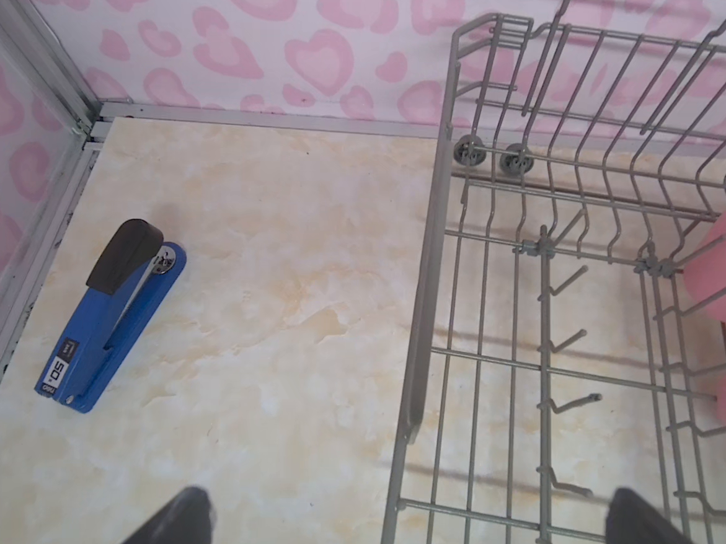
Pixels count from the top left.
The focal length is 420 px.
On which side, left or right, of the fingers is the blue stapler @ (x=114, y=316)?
left
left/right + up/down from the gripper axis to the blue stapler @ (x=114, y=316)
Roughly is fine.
23 cm left; 9 cm down
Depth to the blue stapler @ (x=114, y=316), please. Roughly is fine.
34 cm
